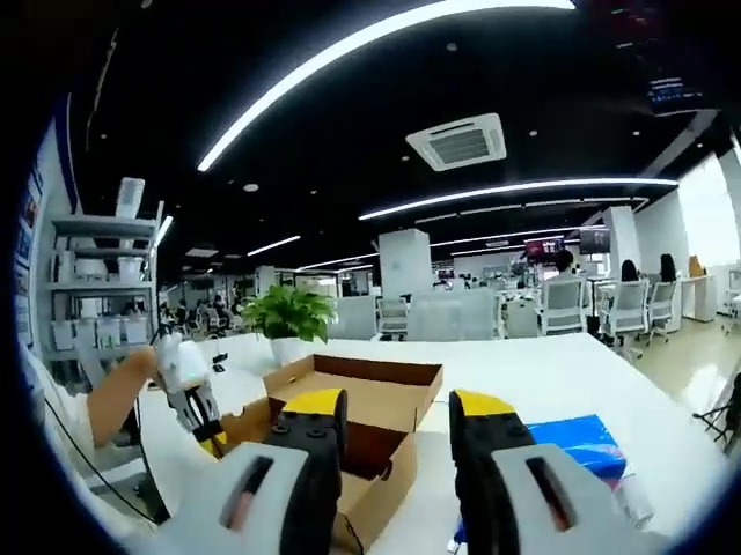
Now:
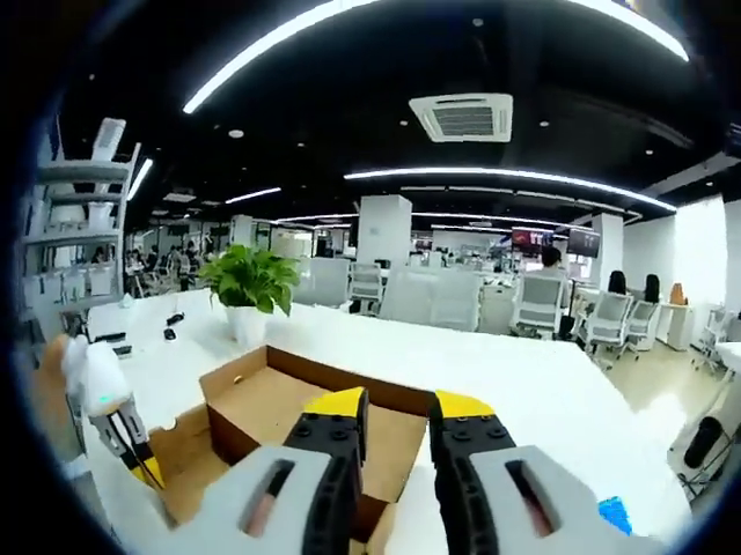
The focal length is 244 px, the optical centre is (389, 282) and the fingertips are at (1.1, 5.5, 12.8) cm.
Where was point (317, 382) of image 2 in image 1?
[363, 376]
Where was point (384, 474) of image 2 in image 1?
[404, 410]
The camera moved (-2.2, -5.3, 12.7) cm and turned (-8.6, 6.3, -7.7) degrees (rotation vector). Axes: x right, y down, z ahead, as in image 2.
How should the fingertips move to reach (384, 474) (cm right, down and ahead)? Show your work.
Match in image 1: (404, 410)
Lens distortion: too large to triangulate
Estimated depth ≈ 19.1 cm
Right of the camera ≈ -0.4 cm
Down from the camera ≈ 19.6 cm
From the fingertips = (right, down, depth) - fingertips = (-0.4, 19.6, 19.1) - (1.1, 5.5, 12.8) = (-1.5, 14.1, 6.3) cm
Between the fingers? no
